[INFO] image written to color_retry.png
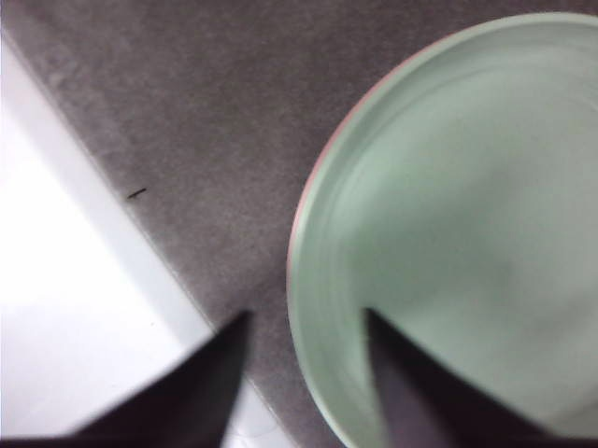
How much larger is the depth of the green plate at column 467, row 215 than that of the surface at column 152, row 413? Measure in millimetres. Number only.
124
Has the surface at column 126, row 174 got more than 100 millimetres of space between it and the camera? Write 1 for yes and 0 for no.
1
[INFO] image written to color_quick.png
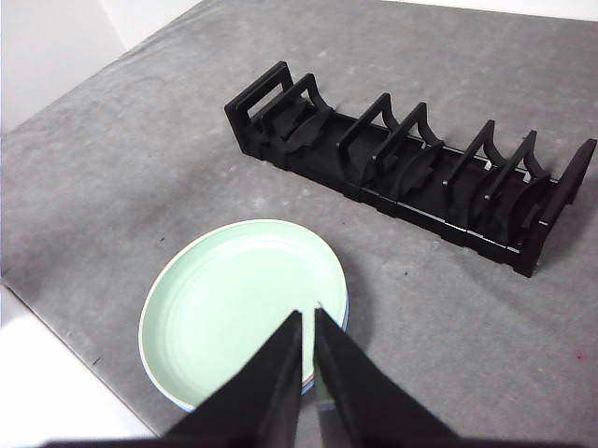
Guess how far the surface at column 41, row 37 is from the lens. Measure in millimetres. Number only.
1371
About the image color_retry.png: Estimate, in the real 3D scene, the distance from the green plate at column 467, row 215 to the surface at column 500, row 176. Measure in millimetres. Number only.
23
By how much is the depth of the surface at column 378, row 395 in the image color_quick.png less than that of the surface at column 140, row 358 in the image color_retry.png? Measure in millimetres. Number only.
121
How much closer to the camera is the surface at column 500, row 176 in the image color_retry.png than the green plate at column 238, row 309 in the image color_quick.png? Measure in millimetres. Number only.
229
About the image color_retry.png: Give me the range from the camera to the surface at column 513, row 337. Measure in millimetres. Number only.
206
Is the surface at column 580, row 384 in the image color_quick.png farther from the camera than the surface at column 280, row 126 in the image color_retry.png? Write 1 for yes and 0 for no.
1
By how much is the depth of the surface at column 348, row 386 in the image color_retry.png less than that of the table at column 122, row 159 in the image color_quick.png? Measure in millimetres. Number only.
473
